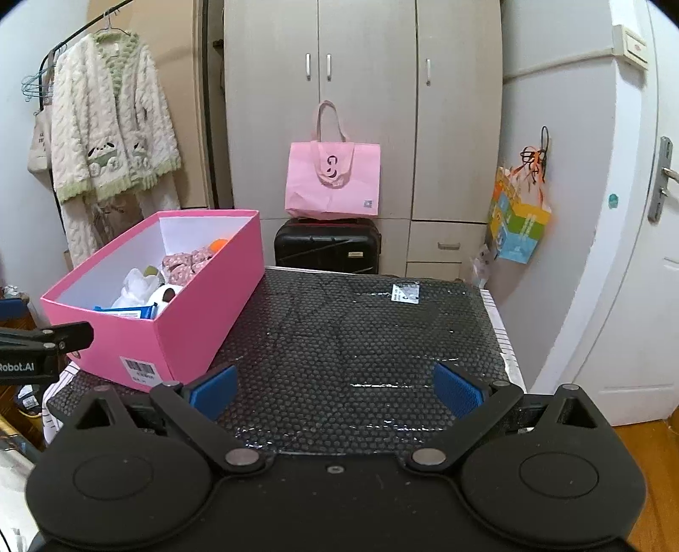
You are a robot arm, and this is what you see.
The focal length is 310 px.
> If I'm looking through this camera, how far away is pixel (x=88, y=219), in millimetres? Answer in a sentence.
Along the camera's viewing axis, pixel (x=88, y=219) is 844 millimetres out.
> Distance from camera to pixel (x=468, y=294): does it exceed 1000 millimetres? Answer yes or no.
No.
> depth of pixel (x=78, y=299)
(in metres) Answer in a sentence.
The camera sees pixel (x=78, y=299) at a depth of 0.32 metres.
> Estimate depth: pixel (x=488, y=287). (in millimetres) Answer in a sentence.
The camera is separated from pixel (x=488, y=287) by 1236 millimetres.
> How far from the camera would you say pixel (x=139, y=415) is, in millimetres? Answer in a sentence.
From where the picture was taken, pixel (x=139, y=415) is about 73 millimetres away.
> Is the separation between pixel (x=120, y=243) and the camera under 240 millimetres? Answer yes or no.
No.
